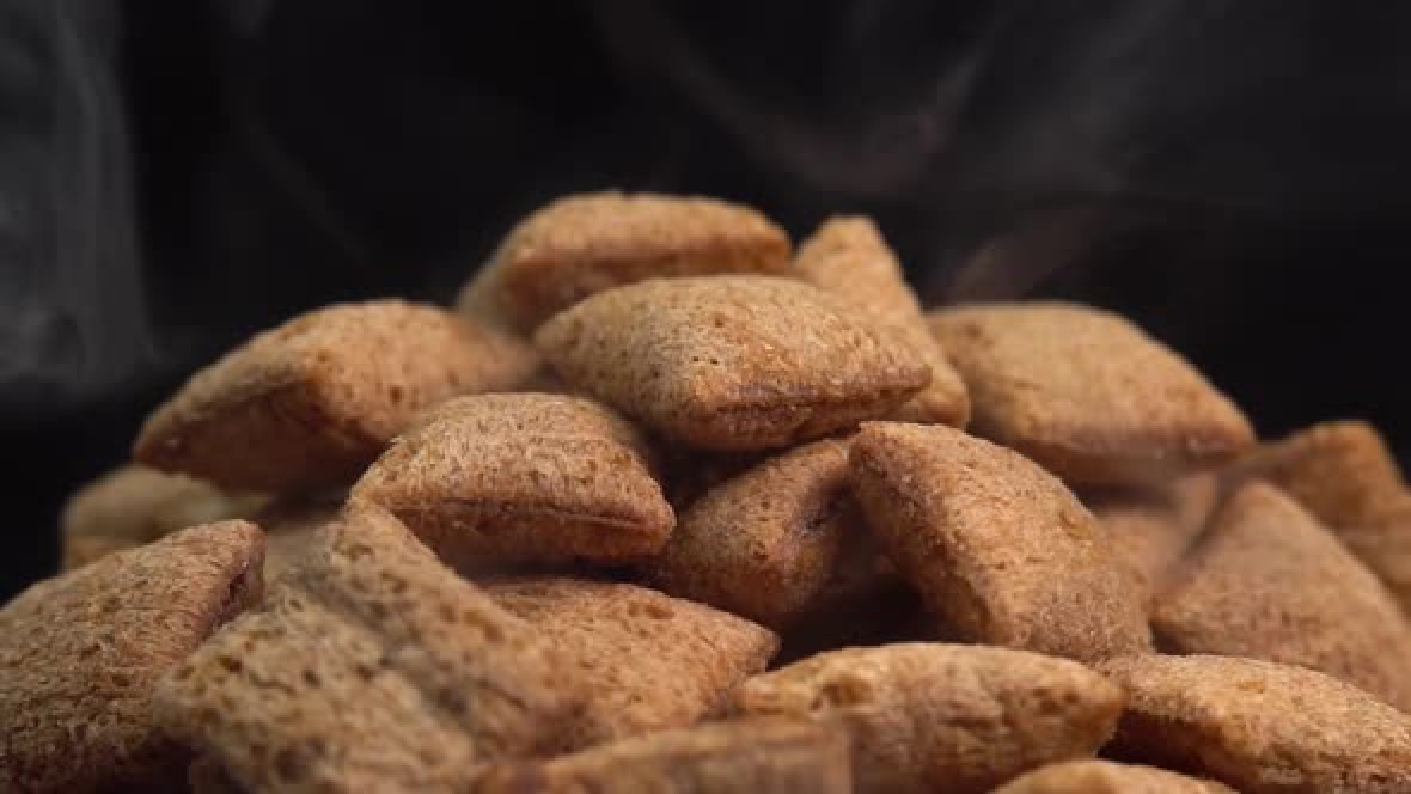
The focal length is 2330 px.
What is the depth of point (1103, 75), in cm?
17.8
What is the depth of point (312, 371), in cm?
13.1
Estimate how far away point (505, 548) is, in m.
0.120
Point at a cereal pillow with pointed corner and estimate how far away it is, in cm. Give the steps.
Location: (321, 393)
Edge pixels: (135, 455), (532, 350)
Size in the image = sqrt((532 - 135)**2 + (455 - 350)**2) = 411 px
Physical size ~ 2.4 cm
Depth = focal length * physical size / size in the image = 2330 * 2.4 / 411 = 13.6 cm
